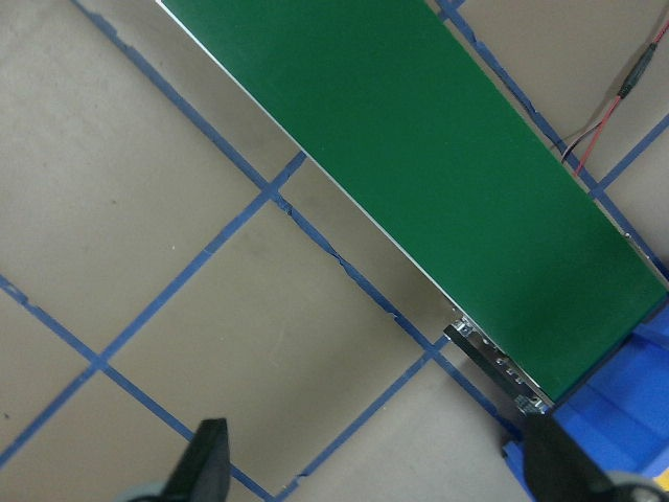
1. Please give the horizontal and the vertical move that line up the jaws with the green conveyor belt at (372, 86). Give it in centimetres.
1.6 cm right; 16.4 cm up
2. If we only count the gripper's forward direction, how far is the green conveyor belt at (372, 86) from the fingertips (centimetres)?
25.2 cm
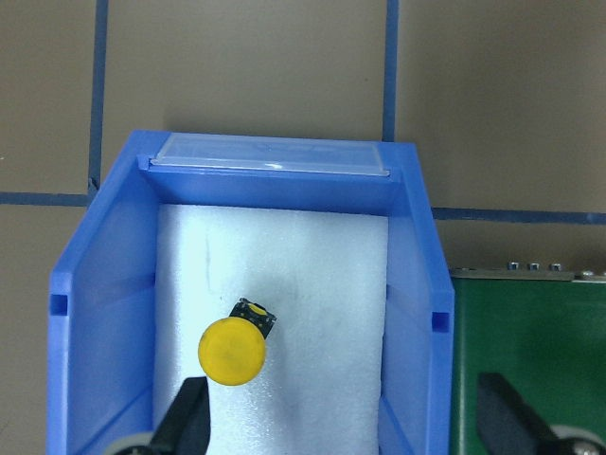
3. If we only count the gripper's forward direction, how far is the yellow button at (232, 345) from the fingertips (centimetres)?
8.7 cm
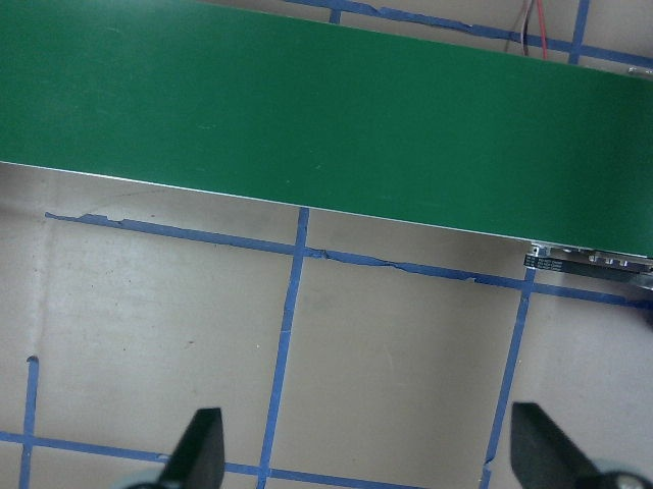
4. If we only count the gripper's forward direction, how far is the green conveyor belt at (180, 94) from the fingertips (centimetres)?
24.6 cm
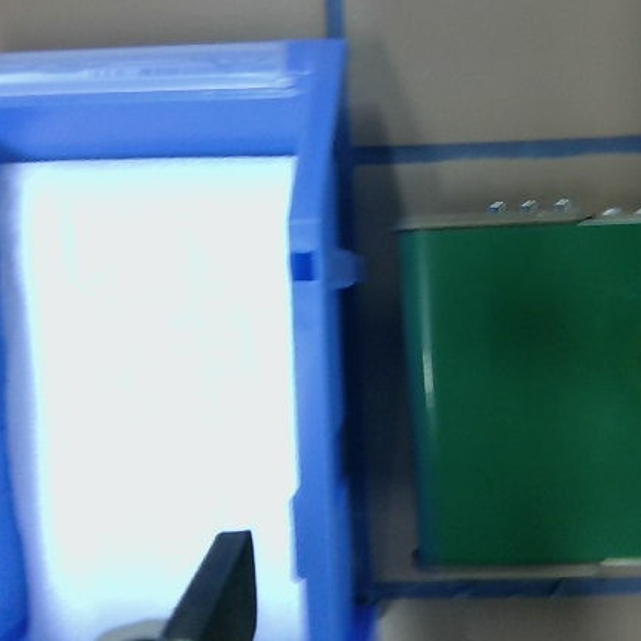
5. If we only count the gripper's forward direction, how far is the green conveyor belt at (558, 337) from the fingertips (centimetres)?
14.1 cm
